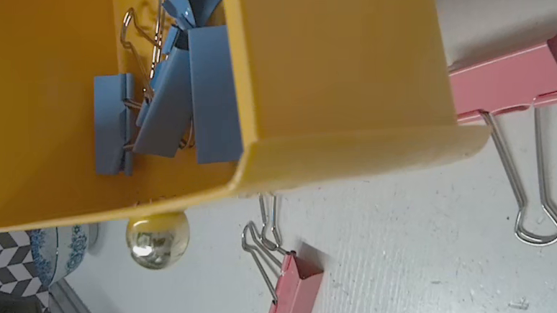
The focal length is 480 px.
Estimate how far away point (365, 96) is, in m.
0.09
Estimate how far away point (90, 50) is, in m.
0.27
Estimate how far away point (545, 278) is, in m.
0.20
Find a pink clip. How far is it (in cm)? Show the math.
Pixel: (517, 81)
Edge pixels: (504, 55), (517, 109)
Span in the image = sqrt((517 - 504)**2 + (109 - 55)**2) = 56 px
Real span ~ 2.3 cm
Distance = focal length * real span / span in the image = 480 * 2.3 / 56 = 19.7 cm
